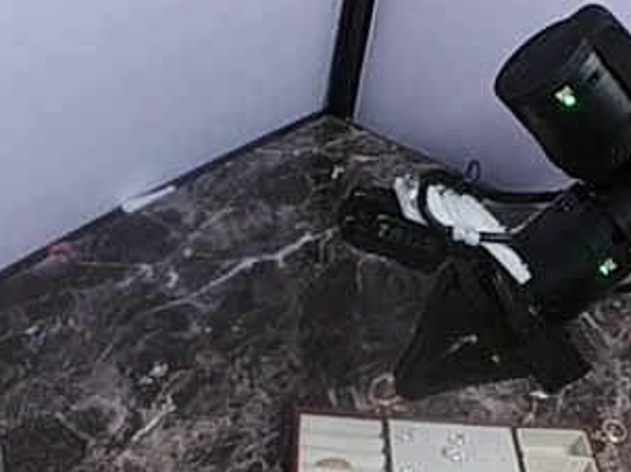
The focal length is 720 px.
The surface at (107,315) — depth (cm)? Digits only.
55.0
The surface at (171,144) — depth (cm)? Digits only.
73.5
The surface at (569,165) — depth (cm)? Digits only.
33.1
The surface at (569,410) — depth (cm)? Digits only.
52.0
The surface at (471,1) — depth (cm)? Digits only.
80.5
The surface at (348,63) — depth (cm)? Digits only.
92.0
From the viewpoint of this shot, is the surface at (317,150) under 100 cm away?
yes
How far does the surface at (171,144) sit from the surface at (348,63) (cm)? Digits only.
29.6
